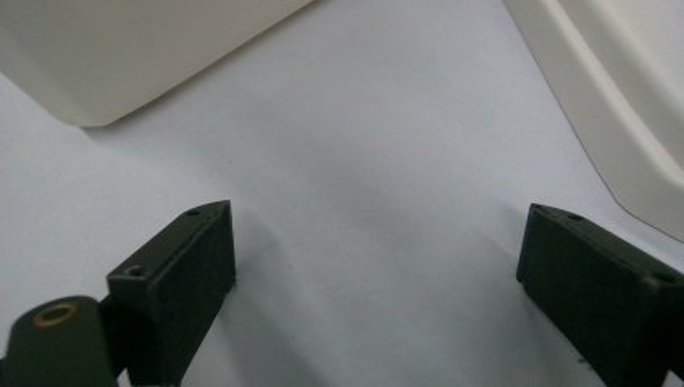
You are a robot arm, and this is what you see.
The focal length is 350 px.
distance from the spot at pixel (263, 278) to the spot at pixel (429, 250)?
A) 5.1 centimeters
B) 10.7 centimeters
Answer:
A) 5.1 centimeters
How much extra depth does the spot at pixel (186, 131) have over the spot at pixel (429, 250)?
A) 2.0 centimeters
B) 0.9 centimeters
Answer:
A) 2.0 centimeters
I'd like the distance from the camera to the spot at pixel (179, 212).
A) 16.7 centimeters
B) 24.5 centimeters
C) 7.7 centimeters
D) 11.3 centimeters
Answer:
D) 11.3 centimeters
